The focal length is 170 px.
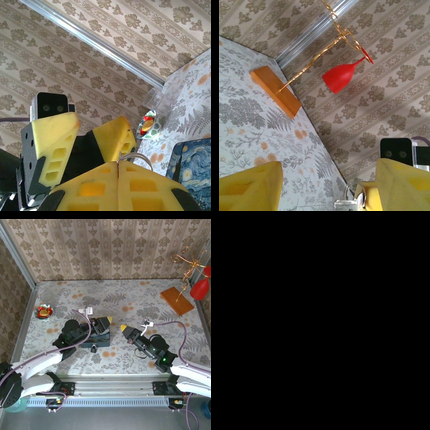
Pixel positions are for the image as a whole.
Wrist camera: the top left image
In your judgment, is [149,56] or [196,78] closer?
[196,78]

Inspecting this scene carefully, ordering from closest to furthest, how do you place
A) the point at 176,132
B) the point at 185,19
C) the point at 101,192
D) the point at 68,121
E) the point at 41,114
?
the point at 101,192
the point at 68,121
the point at 41,114
the point at 176,132
the point at 185,19

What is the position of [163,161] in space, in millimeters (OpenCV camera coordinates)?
(175, 168, 505)

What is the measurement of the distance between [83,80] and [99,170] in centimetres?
76.0

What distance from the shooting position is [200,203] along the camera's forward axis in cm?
23.9

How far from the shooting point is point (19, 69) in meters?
0.754

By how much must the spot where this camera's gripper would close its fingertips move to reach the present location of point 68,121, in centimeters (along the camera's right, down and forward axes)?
(-3.5, -2.3, 4.1)

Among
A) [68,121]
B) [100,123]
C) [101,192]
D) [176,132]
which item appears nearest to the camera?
[101,192]

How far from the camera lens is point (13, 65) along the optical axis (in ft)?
2.467

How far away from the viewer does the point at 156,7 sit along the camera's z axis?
1.927 feet

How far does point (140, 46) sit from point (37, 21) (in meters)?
0.499

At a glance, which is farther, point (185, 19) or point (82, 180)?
point (185, 19)

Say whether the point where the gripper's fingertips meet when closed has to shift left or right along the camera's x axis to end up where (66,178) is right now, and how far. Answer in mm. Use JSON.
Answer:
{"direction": "left", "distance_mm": 46}

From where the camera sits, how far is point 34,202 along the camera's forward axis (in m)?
0.146

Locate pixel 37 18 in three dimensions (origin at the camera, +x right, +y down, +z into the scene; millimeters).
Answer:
(-325, -414, 830)

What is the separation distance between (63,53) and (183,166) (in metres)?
0.719

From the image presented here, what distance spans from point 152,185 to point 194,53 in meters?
0.730

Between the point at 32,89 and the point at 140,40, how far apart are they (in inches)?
20.32

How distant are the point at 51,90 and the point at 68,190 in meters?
0.744

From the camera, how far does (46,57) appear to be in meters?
0.798

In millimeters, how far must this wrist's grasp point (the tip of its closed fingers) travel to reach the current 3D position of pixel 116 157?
86

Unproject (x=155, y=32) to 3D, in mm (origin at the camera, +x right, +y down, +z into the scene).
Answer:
(202, -294, 675)

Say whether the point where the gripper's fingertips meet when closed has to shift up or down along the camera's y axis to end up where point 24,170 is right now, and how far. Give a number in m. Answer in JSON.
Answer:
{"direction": "down", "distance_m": 0.019}

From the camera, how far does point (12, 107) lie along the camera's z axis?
70.8 cm

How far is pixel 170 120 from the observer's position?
1.957 ft

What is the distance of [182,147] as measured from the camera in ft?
1.119

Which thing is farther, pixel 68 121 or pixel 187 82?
pixel 187 82
